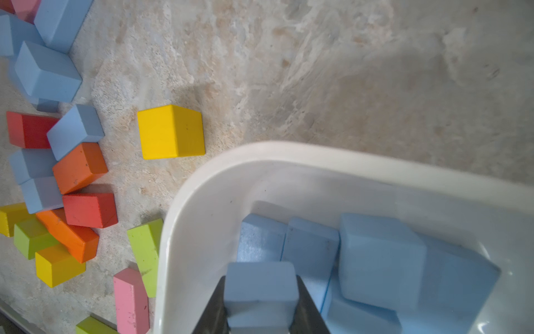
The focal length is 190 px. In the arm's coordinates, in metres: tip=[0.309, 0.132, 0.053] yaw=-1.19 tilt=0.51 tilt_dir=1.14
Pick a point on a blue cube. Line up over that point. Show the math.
Blue cube: pixel (260, 284)
Going straight down, the gripper lands at: (260, 284)
Offset right in the image ≈ 0.007 m
Offset up in the image ≈ 0.015 m
Image right, in the arm's axes = (cos(yaw), sin(yaw)) = (cos(-1.19), sin(-1.19)) = (0.372, -0.928)
Image up, in the arm's axes = (-sin(yaw), cos(yaw)) = (0.928, 0.372)
Move = offset right · image right + offset up · image up = 0.007 · (0.372, -0.928) + 0.015 · (0.928, 0.372) = (0.017, -0.001) m
Target = tip + move = (0.309, 0.132) + (0.017, -0.001) = (0.326, 0.131) m
Length of the move = √(0.017² + (-0.001)²) = 0.017 m
Lined up before the move (within 0.02 m)? 0.017 < 0.02, so yes
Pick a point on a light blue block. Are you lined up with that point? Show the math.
Light blue block: pixel (312, 240)
Going straight down, the gripper lands at: (260, 284)
Offset right in the image ≈ 0.023 m
Offset up in the image ≈ 0.017 m
Image right, in the arm's axes = (cos(yaw), sin(yaw)) = (cos(-1.19), sin(-1.19)) = (0.372, -0.928)
Image up, in the arm's axes = (-sin(yaw), cos(yaw)) = (0.928, 0.372)
Move = offset right · image right + offset up · image up = 0.023 · (0.372, -0.928) + 0.017 · (0.928, 0.372) = (0.024, -0.015) m
Target = tip + move = (0.309, 0.132) + (0.024, -0.015) = (0.333, 0.117) m
Length of the move = √(0.024² + (-0.015)²) = 0.028 m
Lined up (within 0.02 m)? 0.028 ≥ 0.02, so no
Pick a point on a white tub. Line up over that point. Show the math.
White tub: pixel (279, 180)
Going straight down, the gripper lands at: (260, 284)
Offset right in the image ≈ -0.001 m
Offset up in the image ≈ 0.046 m
Image right, in the arm's axes = (cos(yaw), sin(yaw)) = (cos(-1.19), sin(-1.19)) = (0.372, -0.928)
Image up, in the arm's axes = (-sin(yaw), cos(yaw)) = (0.928, 0.372)
Move = offset right · image right + offset up · image up = -0.001 · (0.372, -0.928) + 0.046 · (0.928, 0.372) = (0.042, 0.018) m
Target = tip + move = (0.309, 0.132) + (0.042, 0.018) = (0.351, 0.150) m
Length of the move = √(0.042² + 0.018²) = 0.046 m
Lined up before the move (within 0.02 m)? 0.046 ≥ 0.02, so no
